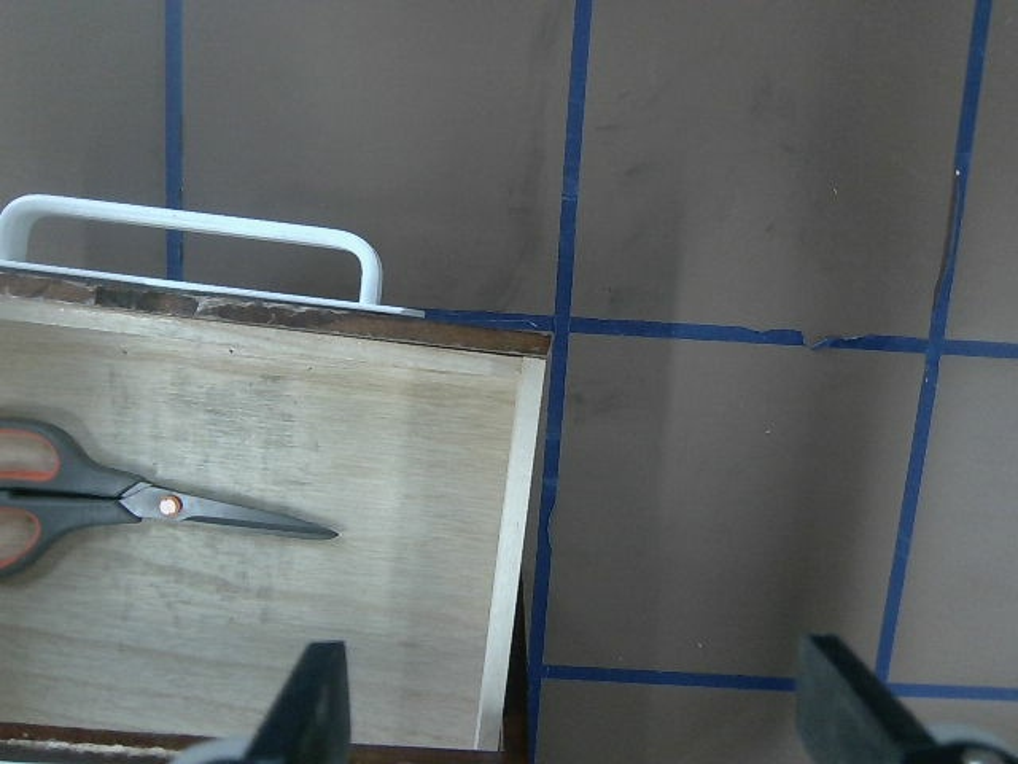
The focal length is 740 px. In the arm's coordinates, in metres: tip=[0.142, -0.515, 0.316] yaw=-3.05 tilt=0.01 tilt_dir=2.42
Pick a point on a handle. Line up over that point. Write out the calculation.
Handle: pixel (19, 215)
Spot straight below the gripper: (532, 420)
Gap right in the picture: about -0.218 m
Gap up in the picture: about 0.118 m
Picture right, in the arm's axes = (cos(yaw), sin(yaw)) = (cos(-3.05), sin(-3.05)) = (-0.996, -0.091)
Picture up, in the arm's axes = (-sin(yaw), cos(yaw)) = (0.091, -0.996)
Move = gap right * picture right + gap up * picture up = -0.218 * (-0.996, -0.091) + 0.118 * (0.091, -0.996) = (0.228, -0.098) m
Goal = tip + move = (0.142, -0.515) + (0.228, -0.098) = (0.370, -0.613) m
Length of the move = sqrt(0.228^2 + (-0.098)^2) = 0.248 m
Lined up before moving (within 0.02 m)? 0.248 >= 0.02, so no
